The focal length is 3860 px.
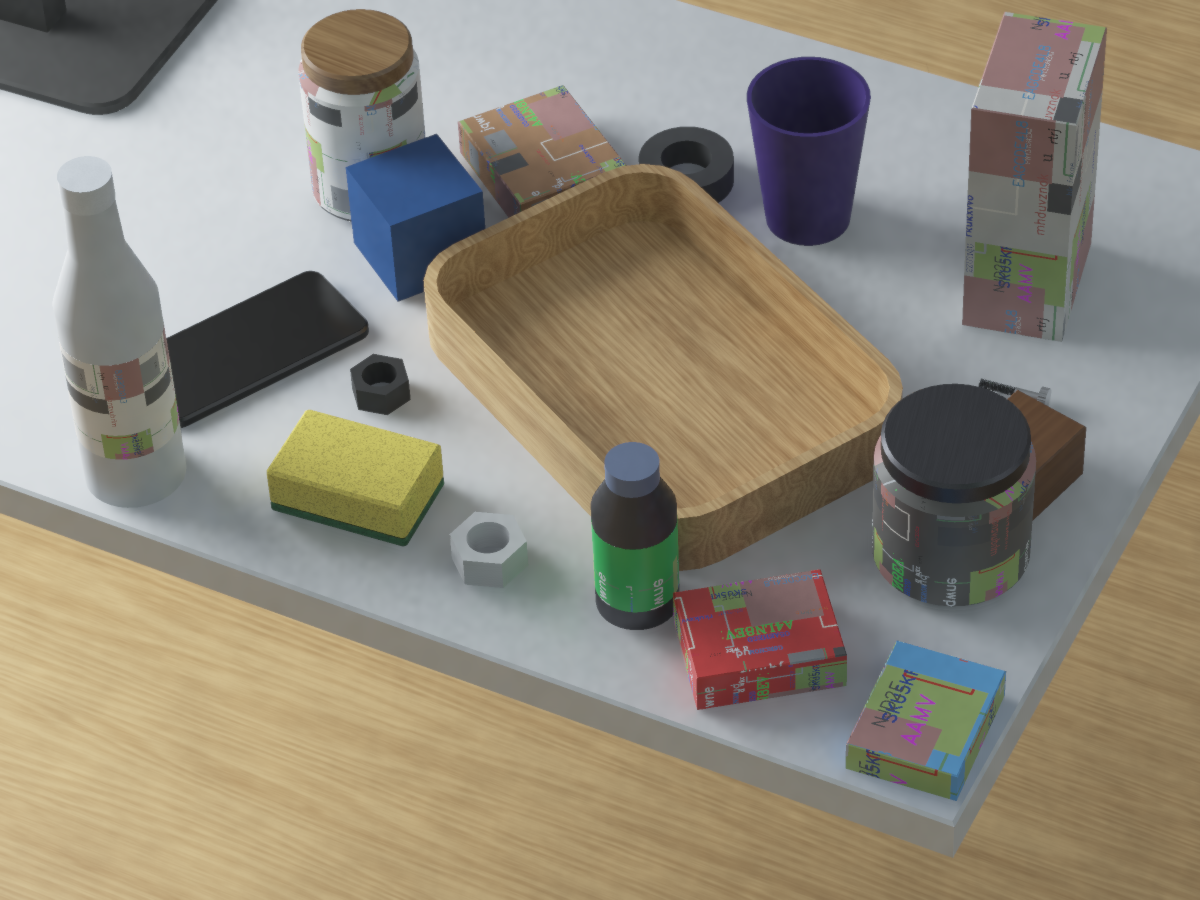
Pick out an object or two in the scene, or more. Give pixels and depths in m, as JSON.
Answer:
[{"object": "bottle", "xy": [114, 349], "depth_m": 2.158}, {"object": "block", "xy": [411, 210], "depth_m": 2.328}]

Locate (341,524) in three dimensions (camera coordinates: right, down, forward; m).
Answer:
(-0.149, 0.043, 2.224)

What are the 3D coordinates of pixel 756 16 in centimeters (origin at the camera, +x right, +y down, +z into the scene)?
(14.7, -40.8, 363.3)

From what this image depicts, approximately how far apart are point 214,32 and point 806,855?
0.802 metres

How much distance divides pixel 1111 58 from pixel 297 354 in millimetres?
1443

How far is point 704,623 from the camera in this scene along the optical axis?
2.131 metres

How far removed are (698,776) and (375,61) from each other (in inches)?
32.81

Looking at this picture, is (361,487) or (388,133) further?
(388,133)

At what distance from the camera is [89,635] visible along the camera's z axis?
310.6cm

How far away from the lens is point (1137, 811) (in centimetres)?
294.0

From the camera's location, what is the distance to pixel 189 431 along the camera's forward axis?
229.0 centimetres

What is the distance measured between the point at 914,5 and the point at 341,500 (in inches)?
61.42

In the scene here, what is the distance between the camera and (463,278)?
2.346 meters

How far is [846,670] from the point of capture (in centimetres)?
212.0

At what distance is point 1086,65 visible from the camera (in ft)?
7.324

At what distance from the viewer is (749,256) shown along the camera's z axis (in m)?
2.329

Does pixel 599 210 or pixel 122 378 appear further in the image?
pixel 599 210
